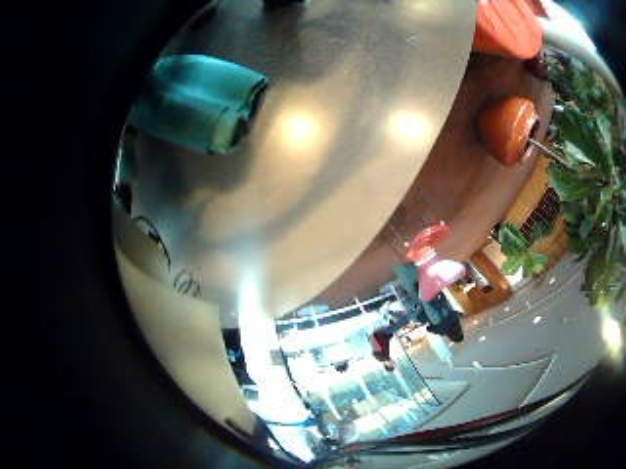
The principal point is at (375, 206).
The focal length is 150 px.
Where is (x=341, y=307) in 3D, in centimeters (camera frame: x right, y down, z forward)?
(-76.2, 221.5, 276.1)

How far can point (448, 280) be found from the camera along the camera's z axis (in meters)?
1.070

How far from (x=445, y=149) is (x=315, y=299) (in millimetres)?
2681

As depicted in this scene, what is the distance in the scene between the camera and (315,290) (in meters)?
0.151

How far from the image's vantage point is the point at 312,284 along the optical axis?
0.451 ft

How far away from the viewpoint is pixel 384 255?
1.887 metres

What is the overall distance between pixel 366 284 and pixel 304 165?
8.729 ft

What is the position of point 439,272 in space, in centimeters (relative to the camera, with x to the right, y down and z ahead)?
(53.1, 55.8, 111.5)

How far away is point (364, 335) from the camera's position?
2.525 m

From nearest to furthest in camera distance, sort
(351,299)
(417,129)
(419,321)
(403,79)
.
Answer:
1. (403,79)
2. (417,129)
3. (419,321)
4. (351,299)

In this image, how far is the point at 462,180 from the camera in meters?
1.582

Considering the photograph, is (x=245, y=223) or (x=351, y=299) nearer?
(x=245, y=223)

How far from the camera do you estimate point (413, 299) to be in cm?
203.8

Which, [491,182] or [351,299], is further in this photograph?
[351,299]

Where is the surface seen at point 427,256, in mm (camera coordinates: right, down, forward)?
(466, 460, 1255)

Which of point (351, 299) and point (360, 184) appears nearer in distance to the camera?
point (360, 184)

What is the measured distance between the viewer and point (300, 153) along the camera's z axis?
0.060 m

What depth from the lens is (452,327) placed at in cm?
153.2

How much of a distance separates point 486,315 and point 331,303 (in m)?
6.458

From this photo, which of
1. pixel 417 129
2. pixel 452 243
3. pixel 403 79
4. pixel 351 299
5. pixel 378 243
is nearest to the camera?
pixel 403 79

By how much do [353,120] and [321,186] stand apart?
0.124ft

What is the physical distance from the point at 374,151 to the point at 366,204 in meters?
0.037

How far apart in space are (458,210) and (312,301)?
8.974ft
